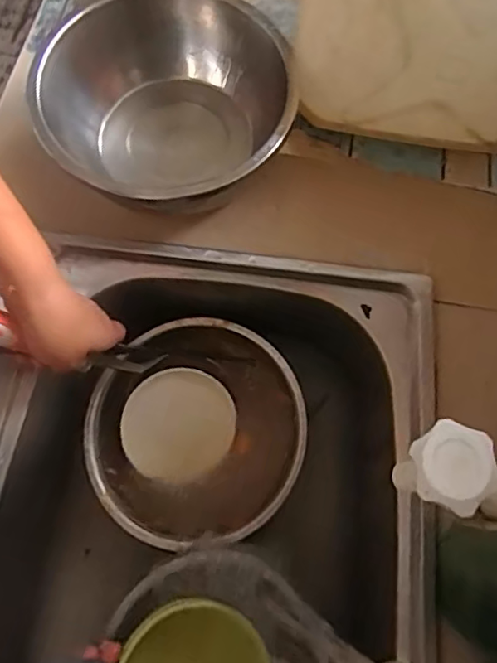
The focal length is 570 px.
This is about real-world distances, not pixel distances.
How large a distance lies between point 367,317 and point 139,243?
227 millimetres

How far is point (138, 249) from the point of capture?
53.5 cm

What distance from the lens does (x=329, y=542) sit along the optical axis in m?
0.598

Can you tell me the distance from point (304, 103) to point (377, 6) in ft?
0.517

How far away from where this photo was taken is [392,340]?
528 millimetres

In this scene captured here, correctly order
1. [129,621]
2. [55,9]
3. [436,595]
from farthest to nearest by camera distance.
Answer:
[55,9] → [129,621] → [436,595]

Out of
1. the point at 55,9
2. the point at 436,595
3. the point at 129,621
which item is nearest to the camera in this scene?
the point at 436,595

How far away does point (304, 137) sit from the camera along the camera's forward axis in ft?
1.884

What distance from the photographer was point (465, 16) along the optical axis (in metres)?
0.362

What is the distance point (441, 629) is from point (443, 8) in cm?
46.0

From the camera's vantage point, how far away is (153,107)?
57.7 centimetres

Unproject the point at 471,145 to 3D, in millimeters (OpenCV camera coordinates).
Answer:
(223, -187, 523)

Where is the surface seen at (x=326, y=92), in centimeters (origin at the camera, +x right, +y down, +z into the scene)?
(7.2, -22.1, 48.2)

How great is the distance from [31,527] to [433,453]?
42.3cm

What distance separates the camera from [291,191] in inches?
22.20

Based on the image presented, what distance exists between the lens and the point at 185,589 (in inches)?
21.28

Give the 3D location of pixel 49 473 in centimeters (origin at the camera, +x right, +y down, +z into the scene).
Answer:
(-19.1, 12.9, 59.8)

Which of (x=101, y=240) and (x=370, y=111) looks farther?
(x=101, y=240)

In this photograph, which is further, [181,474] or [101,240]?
[181,474]

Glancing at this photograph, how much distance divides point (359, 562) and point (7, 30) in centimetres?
163.7

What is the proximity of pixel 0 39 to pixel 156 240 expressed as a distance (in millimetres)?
1389

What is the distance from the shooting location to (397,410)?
0.523 metres
